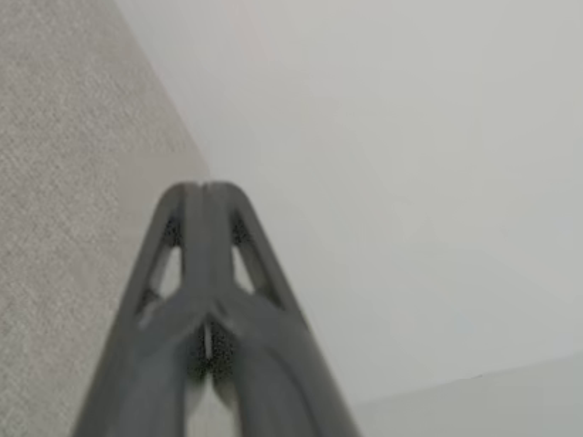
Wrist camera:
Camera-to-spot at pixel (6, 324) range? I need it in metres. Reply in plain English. Along the camera's viewing axis, the spot at pixel (6, 324) is 0.233 m out.
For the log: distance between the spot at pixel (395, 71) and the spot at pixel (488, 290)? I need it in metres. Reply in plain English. A string stretched from the spot at pixel (395, 71) to the spot at pixel (488, 290) would measure 0.288 m.
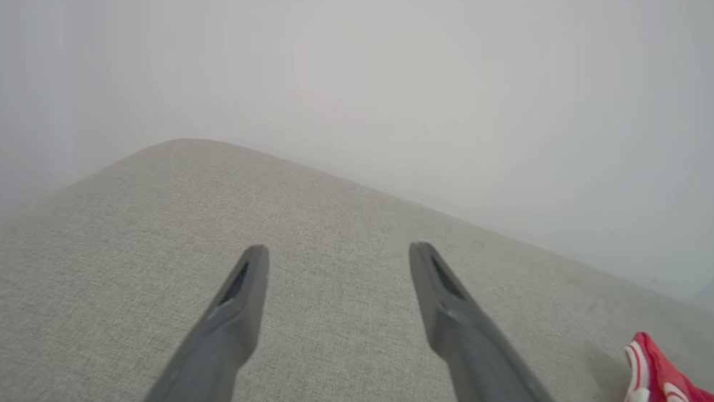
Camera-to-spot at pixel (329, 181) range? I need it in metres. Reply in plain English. Along the camera's viewing axis, the spot at pixel (329, 181) is 0.476 m out.
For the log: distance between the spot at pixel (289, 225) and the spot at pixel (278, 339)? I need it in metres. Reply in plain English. A string stretched from the spot at pixel (289, 225) to the spot at pixel (278, 339) would measure 0.135 m.
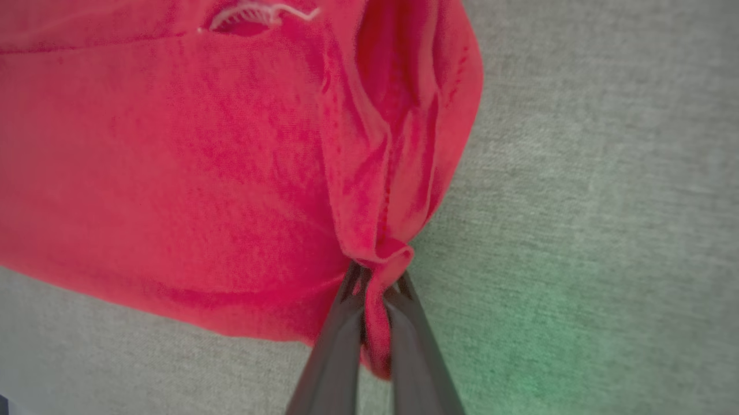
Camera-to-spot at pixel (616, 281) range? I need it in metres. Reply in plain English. Along the camera's viewing axis, the spot at pixel (616, 281) is 0.077 m out.
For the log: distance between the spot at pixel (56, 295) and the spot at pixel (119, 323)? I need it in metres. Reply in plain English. A string stretched from the spot at pixel (56, 295) to the spot at pixel (119, 323) would measure 0.041 m.
